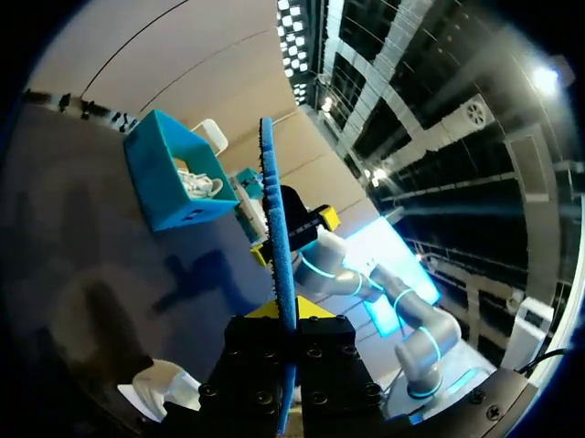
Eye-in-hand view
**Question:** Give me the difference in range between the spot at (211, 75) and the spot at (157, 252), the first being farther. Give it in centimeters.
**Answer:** 105.8 cm

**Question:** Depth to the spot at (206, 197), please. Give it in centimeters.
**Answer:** 60.1 cm

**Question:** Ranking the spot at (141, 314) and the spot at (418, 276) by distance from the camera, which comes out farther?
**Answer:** the spot at (418, 276)

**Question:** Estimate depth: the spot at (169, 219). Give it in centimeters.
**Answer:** 37.8 cm

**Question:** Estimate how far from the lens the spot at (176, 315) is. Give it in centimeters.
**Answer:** 31.9 cm

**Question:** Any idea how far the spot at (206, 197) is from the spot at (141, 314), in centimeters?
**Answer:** 44.3 cm

